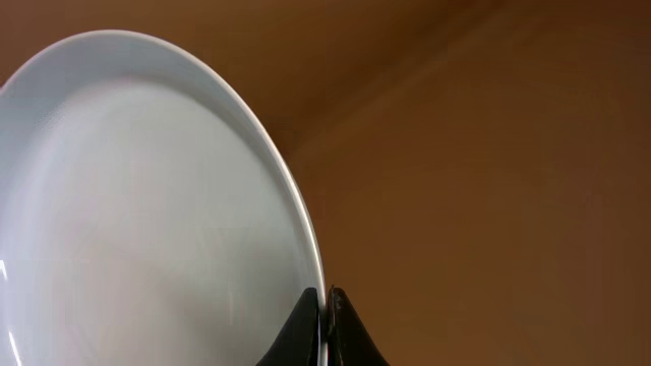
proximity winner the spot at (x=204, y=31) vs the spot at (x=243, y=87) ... The spot at (x=204, y=31).
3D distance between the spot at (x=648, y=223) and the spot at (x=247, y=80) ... 0.426 m.
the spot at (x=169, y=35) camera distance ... 0.319 m.
